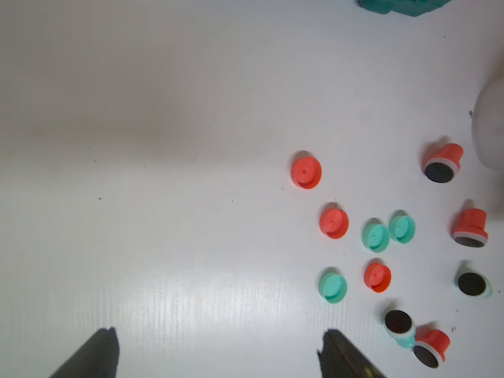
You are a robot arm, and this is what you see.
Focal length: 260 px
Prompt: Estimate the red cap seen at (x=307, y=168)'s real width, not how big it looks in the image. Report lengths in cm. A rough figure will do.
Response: 3 centimeters.

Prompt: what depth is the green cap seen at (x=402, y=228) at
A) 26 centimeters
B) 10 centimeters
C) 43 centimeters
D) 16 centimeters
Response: A)

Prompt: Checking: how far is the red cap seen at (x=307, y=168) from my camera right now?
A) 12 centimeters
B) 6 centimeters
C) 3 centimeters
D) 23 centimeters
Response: D)

